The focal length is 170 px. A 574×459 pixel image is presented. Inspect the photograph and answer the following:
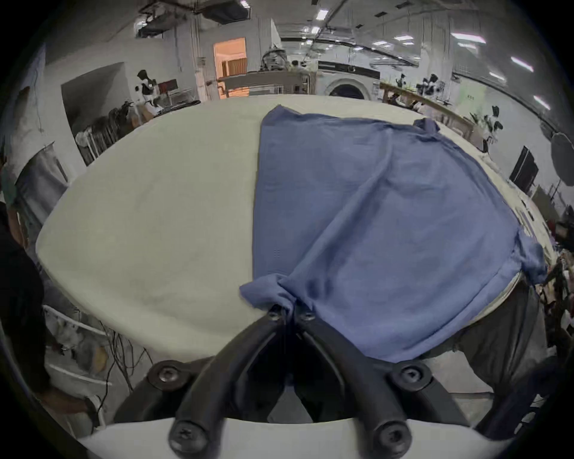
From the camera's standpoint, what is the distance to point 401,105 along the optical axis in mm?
4032

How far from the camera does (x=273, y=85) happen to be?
1.25m

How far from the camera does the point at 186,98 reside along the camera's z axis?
3.61 meters

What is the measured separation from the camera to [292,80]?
1179mm

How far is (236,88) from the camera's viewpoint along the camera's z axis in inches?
49.68

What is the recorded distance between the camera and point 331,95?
118.2 centimetres

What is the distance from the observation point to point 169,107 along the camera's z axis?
3.31 m

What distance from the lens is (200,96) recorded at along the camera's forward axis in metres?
4.00
